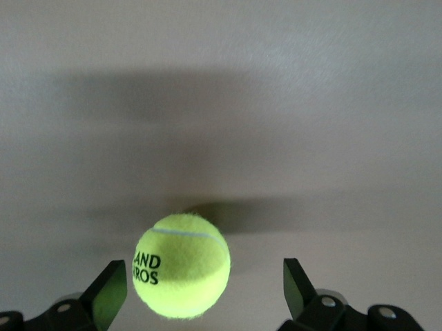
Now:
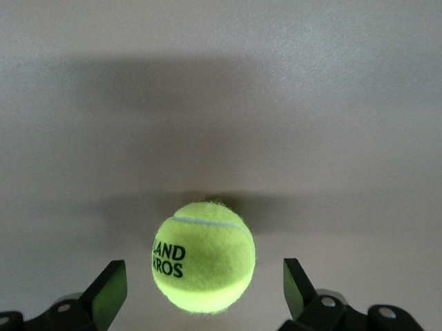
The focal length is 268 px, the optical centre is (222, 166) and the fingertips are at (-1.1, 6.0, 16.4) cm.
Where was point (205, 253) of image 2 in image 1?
[178, 262]
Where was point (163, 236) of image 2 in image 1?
[142, 246]
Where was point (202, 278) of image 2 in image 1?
[176, 285]
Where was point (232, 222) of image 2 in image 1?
[206, 232]
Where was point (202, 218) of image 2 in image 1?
[177, 229]
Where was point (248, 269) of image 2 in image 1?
[221, 276]
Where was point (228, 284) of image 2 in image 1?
[201, 290]
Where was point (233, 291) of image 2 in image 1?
[207, 297]
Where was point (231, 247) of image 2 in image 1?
[203, 256]
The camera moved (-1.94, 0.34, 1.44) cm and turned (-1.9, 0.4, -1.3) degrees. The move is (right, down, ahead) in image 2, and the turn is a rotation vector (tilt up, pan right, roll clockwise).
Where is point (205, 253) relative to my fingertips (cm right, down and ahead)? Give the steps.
Same point in image 1: (178, 262)
Lens distortion: small
Corrected for the turn = (178, 262) rotated by (1.9, -0.4, 1.3) degrees = (175, 251)
Shift in x = 175 - 205 = -30 px
Pixels from centre = 175 - 222 = -47 px
Depth = (focal length * move right - pixels from centre * move ahead) / shift = (268 * (-1.94) - (-47) * 1.44) / (-30) = (-519.92 - (-67.68)) / (-30) = -452.24 / (-30) = 15.1 cm
Right of the camera = (x - centre x) * depth / focal length = (205 - 222) * 15.1 / 268 = -1.0 cm
Down from the camera = (y - centre y) * depth / focal length = (253 - 166) * 15.1 / 268 = 4.9 cm
From the fingertips = (right, down, depth) - fingertips = (-1.0, 4.9, 15.1) - (-1.1, 6.0, 16.4) = (0.1, -1.1, -1.3) cm
Between the fingers? maybe
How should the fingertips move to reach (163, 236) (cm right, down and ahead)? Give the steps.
Same point in image 1: (142, 246)
Lens distortion: small
Corrected for the turn = (142, 246) rotated by (1.9, -0.4, 1.3) degrees = (139, 235)
Shift in x = 139 - 163 = -24 px
Pixels from centre = 139 - 222 = -83 px
Depth = (focal length * move right - pixels from centre * move ahead) / shift = (268 * (-1.94) - (-83) * 1.44) / (-24) = (-519.92 - (-119.52)) / (-24) = -400.4 / (-24) = 16.7 cm
Right of the camera = (x - centre x) * depth / focal length = (163 - 222) * 16.7 / 268 = -3.7 cm
Down from the camera = (y - centre y) * depth / focal length = (236 - 166) * 16.7 / 268 = 4.4 cm
From the fingertips = (right, down, depth) - fingertips = (-3.7, 4.4, 16.7) - (-1.1, 6.0, 16.4) = (-2.6, -1.6, 0.3) cm
Between the fingers? maybe
